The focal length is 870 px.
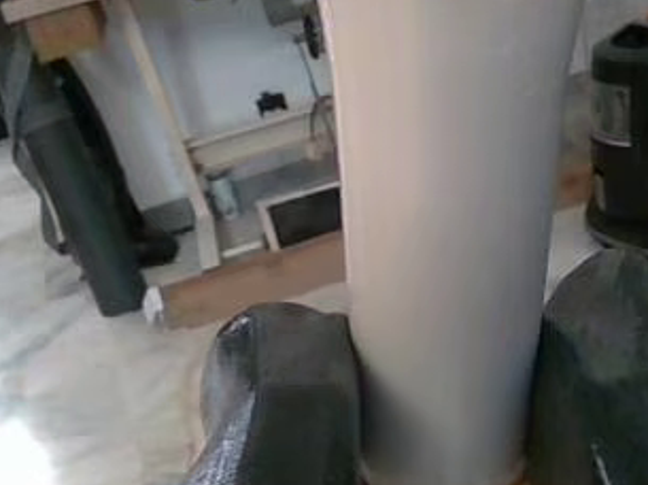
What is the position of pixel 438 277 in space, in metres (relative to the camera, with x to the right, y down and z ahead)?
(0.011, 0.003, 0.081)

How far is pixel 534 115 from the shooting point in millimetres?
75

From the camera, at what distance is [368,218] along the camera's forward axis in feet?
0.265

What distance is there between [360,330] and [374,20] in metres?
0.031

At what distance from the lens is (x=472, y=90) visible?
0.071 m

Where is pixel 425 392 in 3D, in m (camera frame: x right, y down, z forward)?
(0.010, 0.015, 0.086)

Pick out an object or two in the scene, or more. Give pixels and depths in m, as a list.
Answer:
- cream plastic broom handle (436, 218): 0.077 m

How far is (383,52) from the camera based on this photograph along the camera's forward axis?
0.071 meters

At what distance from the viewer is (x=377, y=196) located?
0.258ft

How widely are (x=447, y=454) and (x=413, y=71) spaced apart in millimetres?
41

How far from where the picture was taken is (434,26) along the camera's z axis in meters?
0.068

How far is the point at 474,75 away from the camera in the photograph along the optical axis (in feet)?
0.231

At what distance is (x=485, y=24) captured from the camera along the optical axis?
68mm
